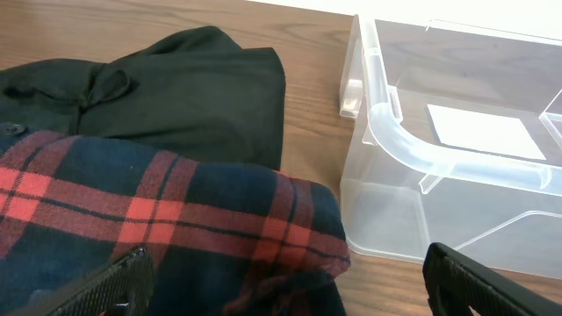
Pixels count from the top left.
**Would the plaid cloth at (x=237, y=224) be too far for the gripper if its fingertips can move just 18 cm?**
No.

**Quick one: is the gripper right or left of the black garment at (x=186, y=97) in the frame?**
Right.

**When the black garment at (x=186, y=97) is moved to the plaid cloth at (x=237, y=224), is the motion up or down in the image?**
Down.

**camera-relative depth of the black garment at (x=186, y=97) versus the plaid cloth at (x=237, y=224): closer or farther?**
Farther.

